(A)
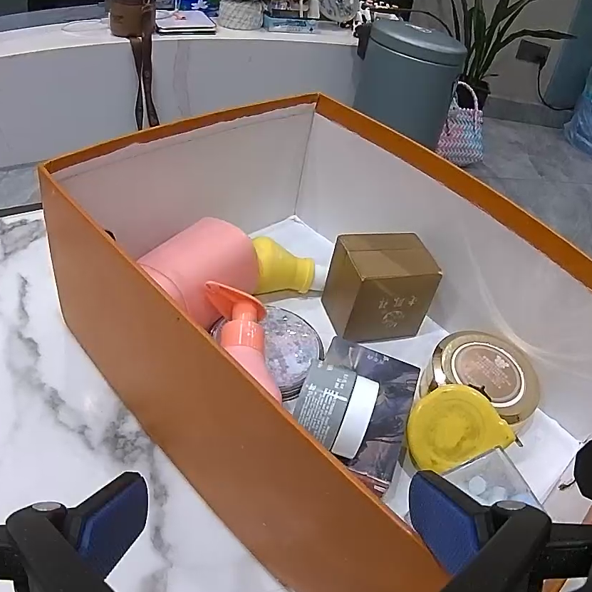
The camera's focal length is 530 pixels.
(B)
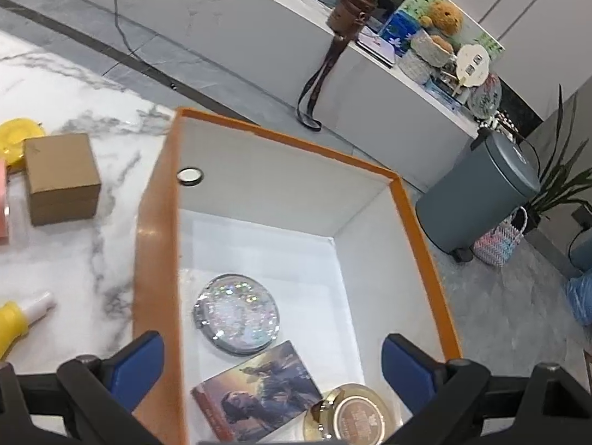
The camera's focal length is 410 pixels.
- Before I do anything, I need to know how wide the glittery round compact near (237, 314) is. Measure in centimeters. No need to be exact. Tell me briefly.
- To fit around the glittery round compact near (237, 314), the fingers should spread 7 cm.
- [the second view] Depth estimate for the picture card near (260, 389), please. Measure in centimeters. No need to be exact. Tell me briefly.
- The estimated depth of the picture card near (260, 389) from the camera is 29 cm.
